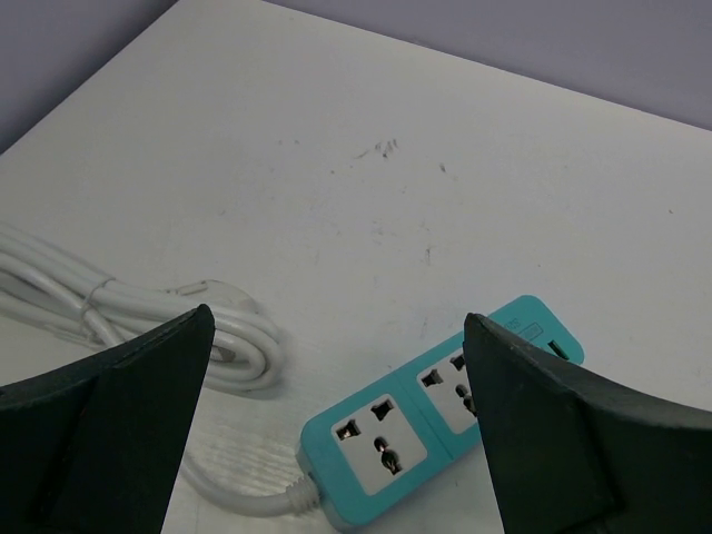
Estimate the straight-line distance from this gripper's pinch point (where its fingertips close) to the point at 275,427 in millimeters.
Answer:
104

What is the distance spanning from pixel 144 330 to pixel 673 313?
34.2cm

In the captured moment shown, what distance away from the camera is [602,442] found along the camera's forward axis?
0.07 m

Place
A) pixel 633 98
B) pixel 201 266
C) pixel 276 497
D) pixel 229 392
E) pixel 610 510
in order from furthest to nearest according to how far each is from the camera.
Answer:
pixel 633 98 > pixel 201 266 > pixel 229 392 > pixel 276 497 > pixel 610 510

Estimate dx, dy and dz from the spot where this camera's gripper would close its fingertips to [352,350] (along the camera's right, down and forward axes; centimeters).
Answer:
(0.5, 2.9, 10.4)

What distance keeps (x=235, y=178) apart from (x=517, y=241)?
0.21 meters

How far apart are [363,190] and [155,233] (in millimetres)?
147

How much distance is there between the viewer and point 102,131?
322mm

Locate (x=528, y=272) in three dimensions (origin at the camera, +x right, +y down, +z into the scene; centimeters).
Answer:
(12.3, 0.2, 30.6)

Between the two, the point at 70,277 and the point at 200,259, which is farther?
the point at 200,259

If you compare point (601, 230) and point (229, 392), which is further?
point (601, 230)

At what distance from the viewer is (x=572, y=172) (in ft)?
1.23

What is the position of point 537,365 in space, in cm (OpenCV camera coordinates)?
(4.1, 2.1, 9.6)

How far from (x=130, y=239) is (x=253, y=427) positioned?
144 mm

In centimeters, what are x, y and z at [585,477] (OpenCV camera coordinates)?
(3.8, 3.4, 7.1)

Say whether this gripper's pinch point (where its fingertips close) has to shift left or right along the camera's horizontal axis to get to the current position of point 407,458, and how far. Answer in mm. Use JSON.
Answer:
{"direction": "right", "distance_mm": 30}

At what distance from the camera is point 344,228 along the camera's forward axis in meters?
0.30

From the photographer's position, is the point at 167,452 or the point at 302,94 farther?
the point at 302,94

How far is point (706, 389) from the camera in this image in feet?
0.89

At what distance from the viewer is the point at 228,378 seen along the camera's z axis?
0.22 meters

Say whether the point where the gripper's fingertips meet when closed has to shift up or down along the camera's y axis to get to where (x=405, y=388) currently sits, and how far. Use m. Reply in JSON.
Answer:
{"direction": "down", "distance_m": 0.040}

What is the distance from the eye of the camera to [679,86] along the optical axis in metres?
0.41

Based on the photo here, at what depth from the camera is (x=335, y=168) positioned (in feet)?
1.10

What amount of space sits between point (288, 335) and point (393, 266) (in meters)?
0.09

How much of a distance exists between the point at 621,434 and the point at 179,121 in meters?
0.36

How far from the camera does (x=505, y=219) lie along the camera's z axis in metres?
0.33

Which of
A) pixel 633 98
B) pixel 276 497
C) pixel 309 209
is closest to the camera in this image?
pixel 276 497
